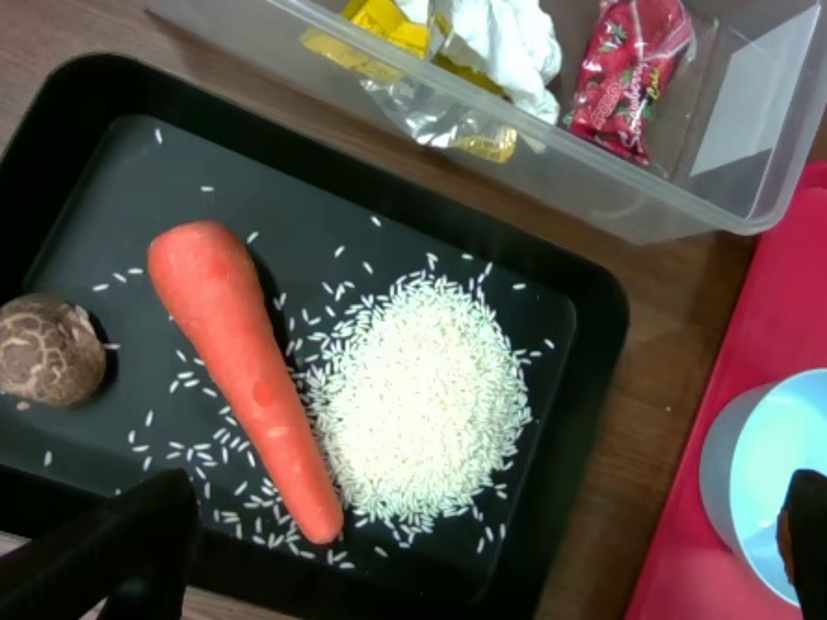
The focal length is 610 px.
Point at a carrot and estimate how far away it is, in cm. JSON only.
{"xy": [199, 258], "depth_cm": 24.5}
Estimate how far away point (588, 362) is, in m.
0.304
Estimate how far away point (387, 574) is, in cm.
28.4
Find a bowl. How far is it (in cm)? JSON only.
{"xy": [818, 422], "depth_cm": 34.5}
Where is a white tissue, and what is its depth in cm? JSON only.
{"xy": [500, 43], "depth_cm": 28.6}
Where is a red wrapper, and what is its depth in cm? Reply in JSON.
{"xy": [640, 38], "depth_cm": 31.9}
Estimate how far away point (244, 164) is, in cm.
28.9
